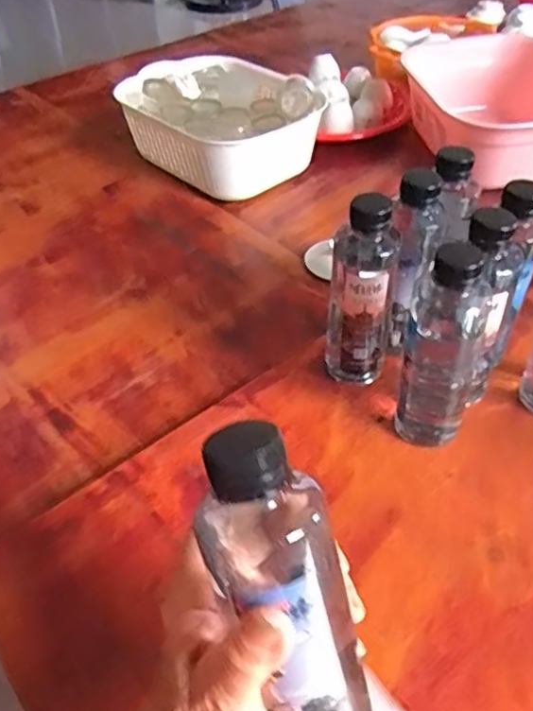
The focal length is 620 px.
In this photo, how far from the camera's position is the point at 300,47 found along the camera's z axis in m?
1.34

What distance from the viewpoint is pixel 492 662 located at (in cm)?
40.2

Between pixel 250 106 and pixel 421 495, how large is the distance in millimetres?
618

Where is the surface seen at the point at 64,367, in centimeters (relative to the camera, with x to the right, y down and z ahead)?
(-20.4, 1.2, 62.1)

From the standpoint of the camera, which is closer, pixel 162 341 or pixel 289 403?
pixel 289 403

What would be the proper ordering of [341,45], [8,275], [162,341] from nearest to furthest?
[162,341], [8,275], [341,45]

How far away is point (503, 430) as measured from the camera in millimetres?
530

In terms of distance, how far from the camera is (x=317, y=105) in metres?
0.82

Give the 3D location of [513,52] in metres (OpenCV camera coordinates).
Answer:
(0.376, -0.462, 0.941)

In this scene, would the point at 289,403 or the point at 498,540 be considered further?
the point at 289,403

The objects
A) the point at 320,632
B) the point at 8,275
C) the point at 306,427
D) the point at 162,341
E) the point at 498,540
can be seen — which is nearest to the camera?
the point at 320,632

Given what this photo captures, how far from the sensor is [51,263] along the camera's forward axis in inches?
29.39

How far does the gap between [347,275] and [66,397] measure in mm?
293

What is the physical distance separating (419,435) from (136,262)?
15.65 inches

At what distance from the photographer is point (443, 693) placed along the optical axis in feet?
1.28

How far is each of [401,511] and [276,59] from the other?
3.697ft

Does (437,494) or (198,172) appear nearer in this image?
(437,494)

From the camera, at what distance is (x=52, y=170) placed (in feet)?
2.92

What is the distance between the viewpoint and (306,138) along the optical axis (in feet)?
2.73

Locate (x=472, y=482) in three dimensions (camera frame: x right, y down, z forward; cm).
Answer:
(16.2, 10.0, 49.4)

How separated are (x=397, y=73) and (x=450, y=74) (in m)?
0.11

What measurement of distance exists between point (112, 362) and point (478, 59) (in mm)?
742

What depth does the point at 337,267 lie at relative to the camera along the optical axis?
1.651 feet
